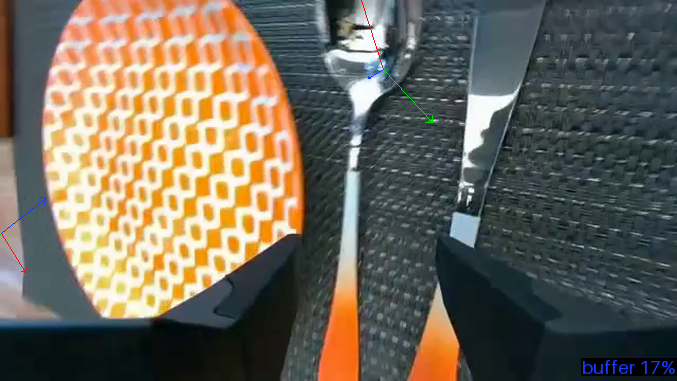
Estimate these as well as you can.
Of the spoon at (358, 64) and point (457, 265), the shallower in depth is point (457, 265).
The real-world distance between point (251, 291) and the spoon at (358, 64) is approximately 90 millimeters.
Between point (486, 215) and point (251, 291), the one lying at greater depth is point (486, 215).
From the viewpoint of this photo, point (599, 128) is 102 millimeters away.
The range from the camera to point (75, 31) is 198 millimeters.
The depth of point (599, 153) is 103 millimeters.
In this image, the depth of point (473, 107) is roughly 117 millimeters.
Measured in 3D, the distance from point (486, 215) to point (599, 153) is 38 millimeters.
